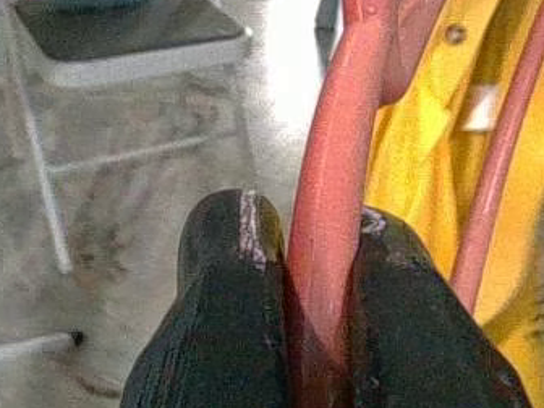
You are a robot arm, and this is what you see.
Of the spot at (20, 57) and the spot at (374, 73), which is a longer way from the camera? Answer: the spot at (20, 57)
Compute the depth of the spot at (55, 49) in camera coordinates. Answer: 1016 millimeters
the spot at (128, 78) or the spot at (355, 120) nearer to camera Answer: the spot at (355, 120)
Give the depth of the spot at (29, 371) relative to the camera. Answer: 1049 millimeters
